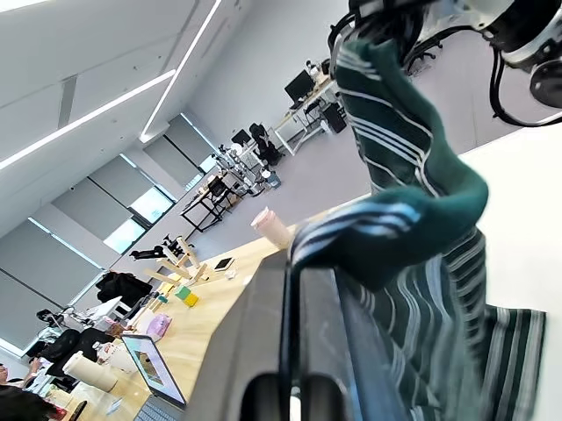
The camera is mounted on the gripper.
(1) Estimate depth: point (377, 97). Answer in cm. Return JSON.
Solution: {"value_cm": 13.0}
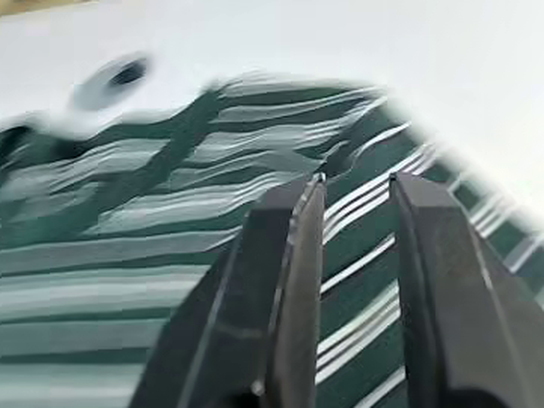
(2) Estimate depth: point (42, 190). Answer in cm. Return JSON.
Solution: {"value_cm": 27.6}
